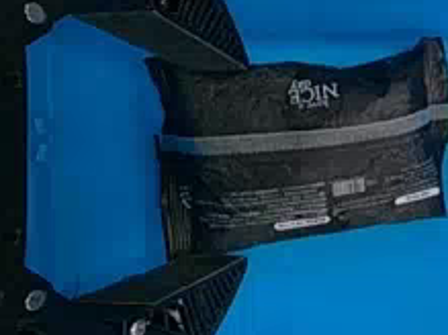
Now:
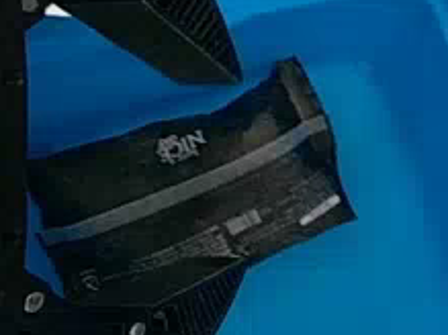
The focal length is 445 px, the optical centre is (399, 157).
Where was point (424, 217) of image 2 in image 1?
out of view
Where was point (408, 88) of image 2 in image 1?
out of view
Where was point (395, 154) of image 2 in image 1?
out of view
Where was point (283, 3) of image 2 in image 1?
out of view
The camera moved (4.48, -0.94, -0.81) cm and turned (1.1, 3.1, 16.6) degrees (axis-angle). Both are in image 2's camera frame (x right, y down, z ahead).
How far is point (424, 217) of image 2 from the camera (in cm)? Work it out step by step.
In image 1: out of view, so can't triangulate
Estimated depth ~ 26.5 cm
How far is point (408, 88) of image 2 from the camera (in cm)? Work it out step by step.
In image 1: out of view, so can't triangulate
Estimated depth ~ 24.8 cm
